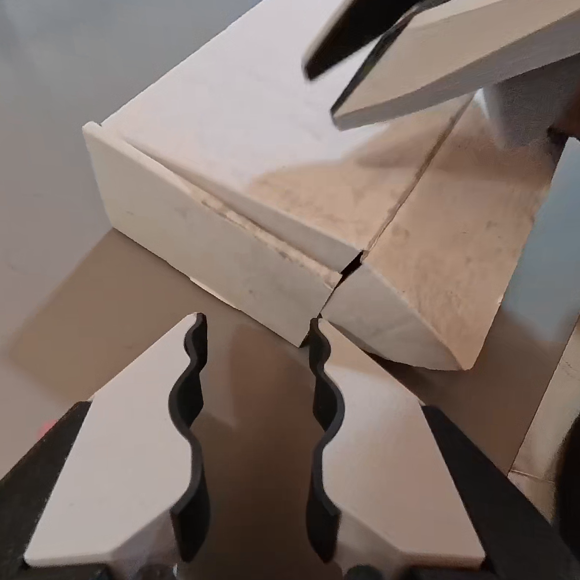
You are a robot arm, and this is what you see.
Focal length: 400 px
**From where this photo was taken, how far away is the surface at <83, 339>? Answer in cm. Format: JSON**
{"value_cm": 16.1}

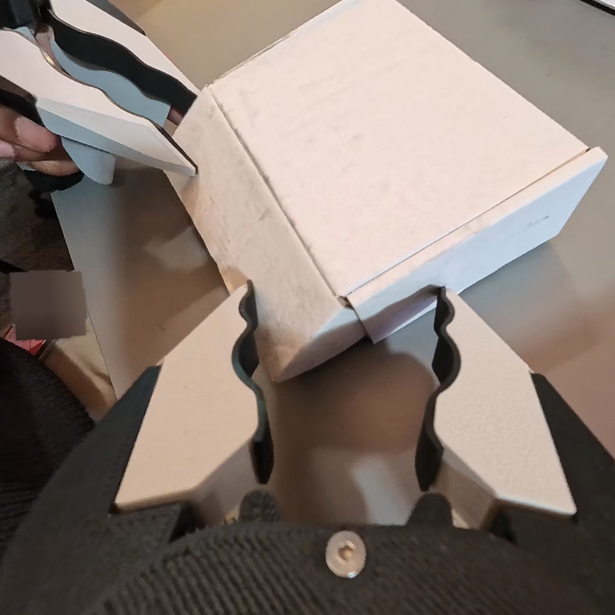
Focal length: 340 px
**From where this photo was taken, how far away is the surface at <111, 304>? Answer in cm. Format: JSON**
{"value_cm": 22.4}

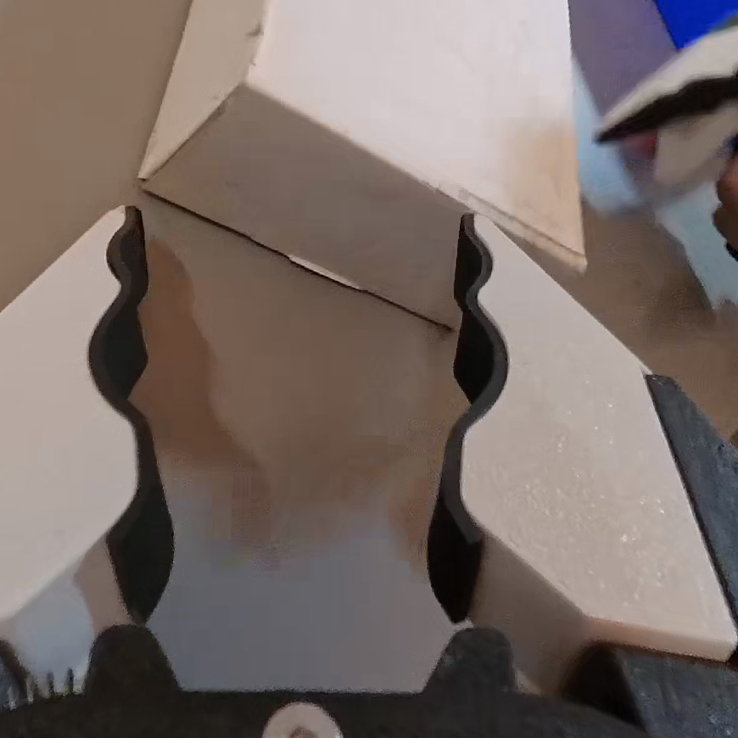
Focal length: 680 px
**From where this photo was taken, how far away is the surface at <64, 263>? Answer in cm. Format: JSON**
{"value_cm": 10.7}

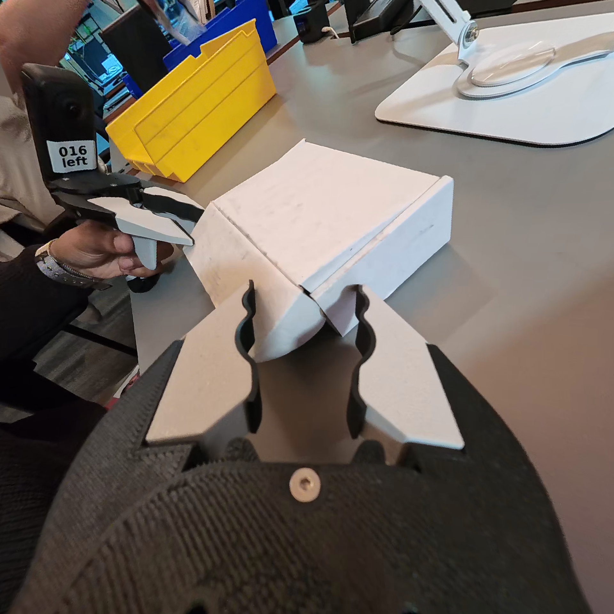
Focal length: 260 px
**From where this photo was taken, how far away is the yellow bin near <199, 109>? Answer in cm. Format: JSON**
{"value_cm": 43.1}

